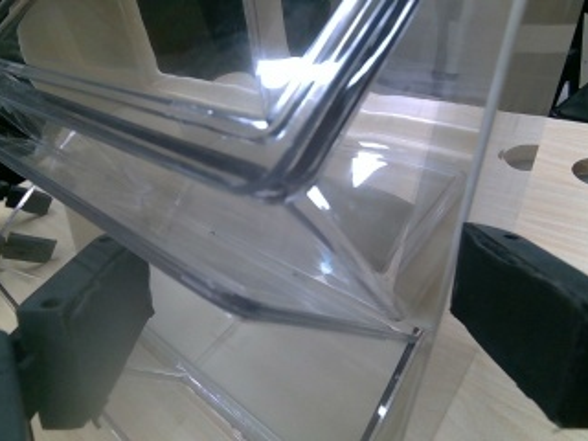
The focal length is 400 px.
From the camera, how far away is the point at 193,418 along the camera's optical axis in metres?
0.234

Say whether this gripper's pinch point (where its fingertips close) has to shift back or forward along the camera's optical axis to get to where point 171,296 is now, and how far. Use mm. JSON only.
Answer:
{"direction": "forward", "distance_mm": 197}

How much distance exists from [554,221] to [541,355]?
0.291 metres

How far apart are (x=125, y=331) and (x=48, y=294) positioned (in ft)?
0.071

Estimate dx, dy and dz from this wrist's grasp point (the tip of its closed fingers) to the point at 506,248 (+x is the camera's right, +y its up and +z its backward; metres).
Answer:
(0.044, 0.000, 0.025)

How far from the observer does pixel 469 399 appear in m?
0.226

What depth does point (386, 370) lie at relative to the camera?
245 mm

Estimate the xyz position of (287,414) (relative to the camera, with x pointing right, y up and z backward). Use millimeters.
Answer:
(-4, -112, -230)

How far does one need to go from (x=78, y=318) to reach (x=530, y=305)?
8.3cm

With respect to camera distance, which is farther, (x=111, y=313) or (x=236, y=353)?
(x=236, y=353)

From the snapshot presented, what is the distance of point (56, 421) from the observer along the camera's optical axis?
69 mm

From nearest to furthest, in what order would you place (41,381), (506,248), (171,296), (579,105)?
(41,381) < (506,248) < (171,296) < (579,105)

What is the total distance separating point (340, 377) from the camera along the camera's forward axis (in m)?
0.243

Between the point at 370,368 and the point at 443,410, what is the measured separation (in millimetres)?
45

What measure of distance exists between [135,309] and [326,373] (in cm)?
18.3

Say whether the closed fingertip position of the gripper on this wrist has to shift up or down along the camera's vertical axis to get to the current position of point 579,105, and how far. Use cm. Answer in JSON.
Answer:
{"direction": "up", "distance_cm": 26.5}

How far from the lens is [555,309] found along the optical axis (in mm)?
74

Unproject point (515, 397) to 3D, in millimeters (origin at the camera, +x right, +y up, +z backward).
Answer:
(120, -96, -224)

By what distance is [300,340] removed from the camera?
266 mm

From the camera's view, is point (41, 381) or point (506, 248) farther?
point (506, 248)

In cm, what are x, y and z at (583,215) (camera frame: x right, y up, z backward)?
(22.4, 0.4, -32.3)

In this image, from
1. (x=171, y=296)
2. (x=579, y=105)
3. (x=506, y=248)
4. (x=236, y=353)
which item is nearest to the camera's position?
(x=506, y=248)

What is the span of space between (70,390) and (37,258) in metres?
0.351

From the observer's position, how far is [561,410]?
0.241 ft

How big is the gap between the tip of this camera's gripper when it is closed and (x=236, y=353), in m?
0.176

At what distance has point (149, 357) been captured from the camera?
269mm
